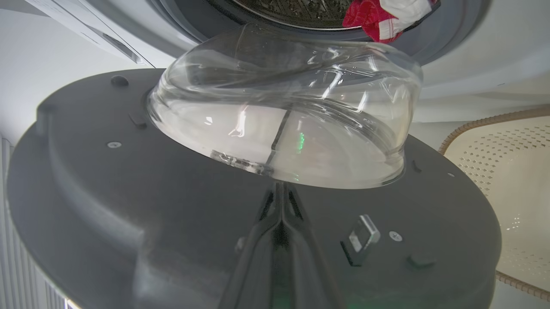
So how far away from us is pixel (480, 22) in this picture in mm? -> 199 millimetres
